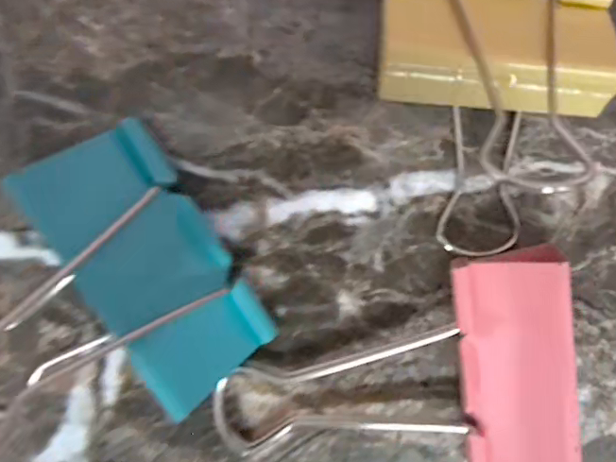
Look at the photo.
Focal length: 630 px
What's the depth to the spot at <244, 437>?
Its depth is about 154 millimetres.

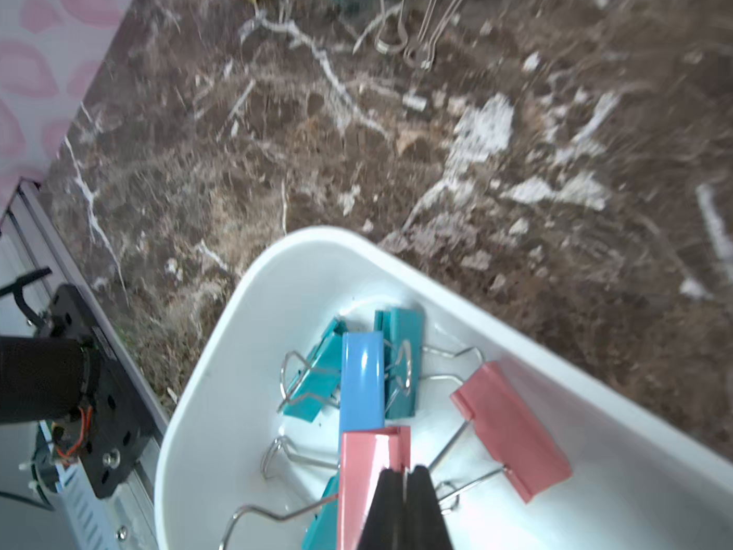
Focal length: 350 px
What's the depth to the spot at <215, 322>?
Its depth is about 270 millimetres.

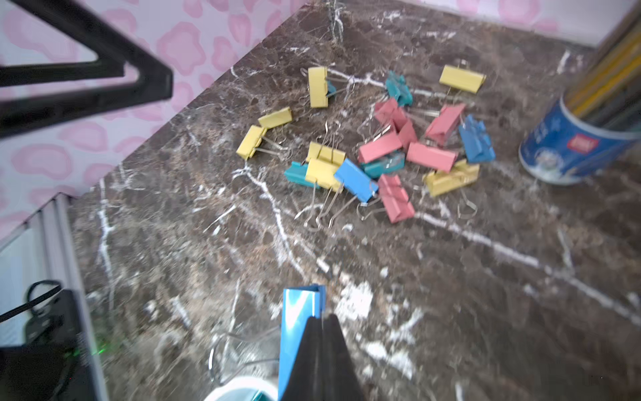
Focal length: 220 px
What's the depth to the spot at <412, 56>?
Its depth is about 361 millimetres.

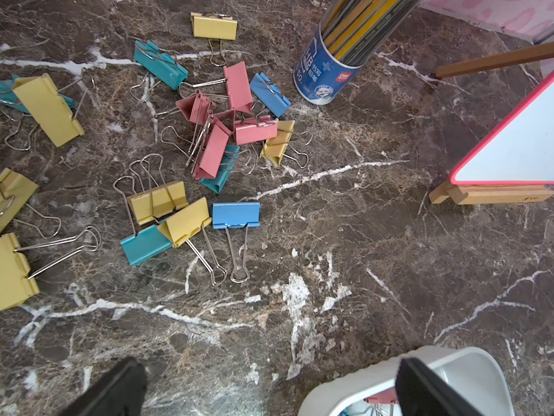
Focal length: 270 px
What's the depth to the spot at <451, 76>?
Its depth is about 465 millimetres.

